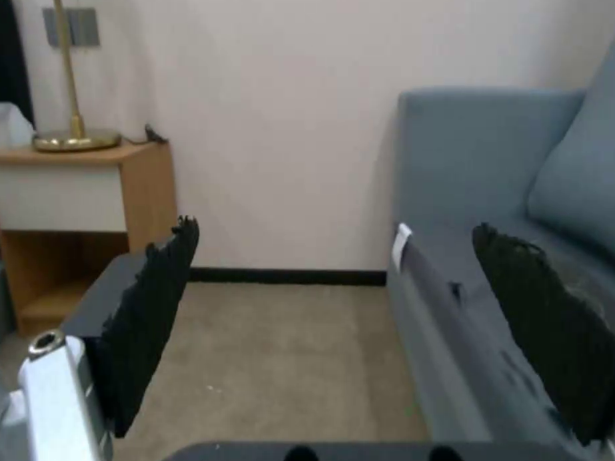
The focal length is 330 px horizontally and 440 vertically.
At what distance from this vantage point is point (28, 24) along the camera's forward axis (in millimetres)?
1118

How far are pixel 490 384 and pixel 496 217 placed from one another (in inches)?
25.84

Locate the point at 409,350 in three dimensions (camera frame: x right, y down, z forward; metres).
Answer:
(0.262, 0.231, 0.836)

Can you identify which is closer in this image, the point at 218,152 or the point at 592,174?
the point at 592,174

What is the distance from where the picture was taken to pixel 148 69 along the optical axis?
1.153 metres

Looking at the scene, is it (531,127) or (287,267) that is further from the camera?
(287,267)

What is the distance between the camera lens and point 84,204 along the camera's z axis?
35.85 inches

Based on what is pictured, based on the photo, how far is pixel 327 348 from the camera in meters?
1.020

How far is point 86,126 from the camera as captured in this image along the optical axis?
1.199 metres

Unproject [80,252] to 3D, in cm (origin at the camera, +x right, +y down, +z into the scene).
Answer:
(-86.4, 6.4, 122.4)

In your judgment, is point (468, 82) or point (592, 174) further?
point (468, 82)

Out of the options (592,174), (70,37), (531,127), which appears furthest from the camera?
(70,37)

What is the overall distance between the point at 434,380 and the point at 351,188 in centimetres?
67.9

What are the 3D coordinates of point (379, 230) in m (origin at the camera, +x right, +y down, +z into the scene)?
(0.279, -0.001, 1.265)

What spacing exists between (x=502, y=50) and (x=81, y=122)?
1.380m

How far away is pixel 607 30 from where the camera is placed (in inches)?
42.17

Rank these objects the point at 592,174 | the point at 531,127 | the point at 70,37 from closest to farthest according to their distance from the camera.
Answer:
the point at 592,174 < the point at 531,127 < the point at 70,37

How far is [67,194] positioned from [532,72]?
1.498 meters

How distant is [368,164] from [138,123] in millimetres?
860

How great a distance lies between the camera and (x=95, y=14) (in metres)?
1.119

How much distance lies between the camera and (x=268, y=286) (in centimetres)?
130.9

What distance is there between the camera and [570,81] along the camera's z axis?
3.655ft

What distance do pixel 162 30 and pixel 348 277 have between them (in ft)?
3.141
